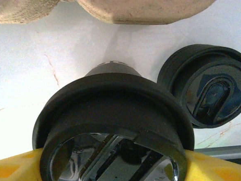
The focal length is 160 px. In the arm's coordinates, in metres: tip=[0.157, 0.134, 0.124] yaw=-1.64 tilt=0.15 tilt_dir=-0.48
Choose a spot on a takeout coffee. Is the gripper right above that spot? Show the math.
Takeout coffee: pixel (113, 111)
Going straight down, the gripper lands at: (114, 156)
Error right in the picture: about -0.001 m
Error up in the picture: about 0.034 m
Picture right, in the arm's axes = (cos(yaw), sin(yaw)) = (cos(-1.64), sin(-1.64)) = (-0.069, -0.998)
Picture up, in the arm's axes = (-sin(yaw), cos(yaw)) = (0.998, -0.069)
Move = error right * picture right + error up * picture up = -0.001 * (-0.069, -0.998) + 0.034 * (0.998, -0.069) = (0.034, -0.001) m
Target = tip + move = (0.157, 0.134) + (0.034, -0.001) = (0.191, 0.133) m
Distance to move = sqrt(0.034^2 + (-0.001)^2) = 0.034 m
Lined up (within 0.02 m)? 0.034 >= 0.02, so no
